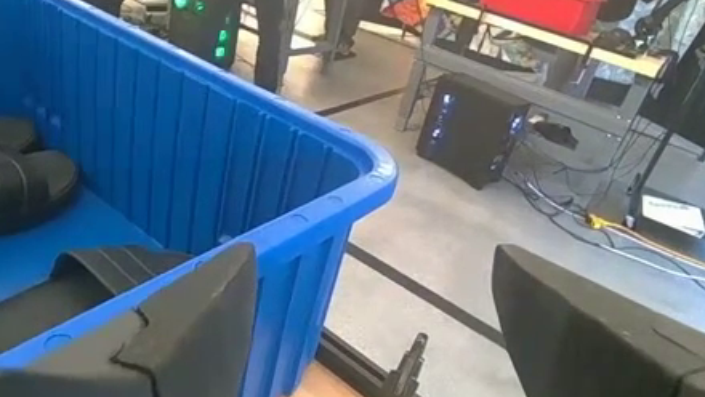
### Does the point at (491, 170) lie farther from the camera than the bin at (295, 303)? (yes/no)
yes

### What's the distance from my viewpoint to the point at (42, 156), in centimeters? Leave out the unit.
54.7

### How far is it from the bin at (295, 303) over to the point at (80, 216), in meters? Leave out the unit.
0.341

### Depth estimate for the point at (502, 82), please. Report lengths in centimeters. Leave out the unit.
291.0

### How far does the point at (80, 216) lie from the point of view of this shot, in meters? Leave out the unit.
0.534

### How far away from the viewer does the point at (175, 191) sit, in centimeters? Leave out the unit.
48.8

